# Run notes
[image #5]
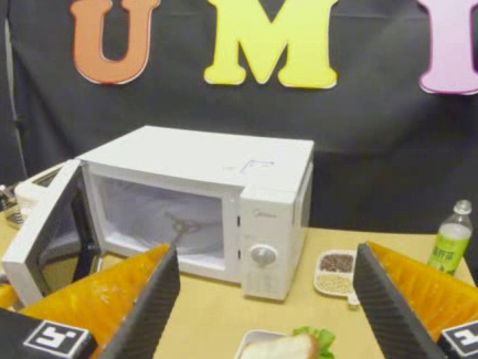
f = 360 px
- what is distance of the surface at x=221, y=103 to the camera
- 94.9 cm
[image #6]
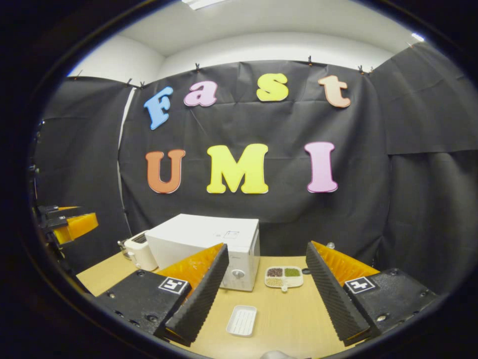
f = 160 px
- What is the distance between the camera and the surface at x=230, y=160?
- 91.0 cm
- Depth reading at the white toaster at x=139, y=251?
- 53.6 cm
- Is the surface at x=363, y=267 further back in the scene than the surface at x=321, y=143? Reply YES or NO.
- NO
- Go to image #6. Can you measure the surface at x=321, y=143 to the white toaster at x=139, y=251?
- 109.3 cm
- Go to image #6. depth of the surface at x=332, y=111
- 73.6 cm
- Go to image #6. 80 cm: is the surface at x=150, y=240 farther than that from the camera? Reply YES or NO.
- NO
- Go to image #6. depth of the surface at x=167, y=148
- 99.3 cm
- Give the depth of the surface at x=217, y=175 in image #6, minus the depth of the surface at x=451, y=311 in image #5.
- 83.4 cm
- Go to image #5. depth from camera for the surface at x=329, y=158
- 90.5 cm
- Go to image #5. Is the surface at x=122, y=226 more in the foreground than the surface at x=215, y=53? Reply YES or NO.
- YES
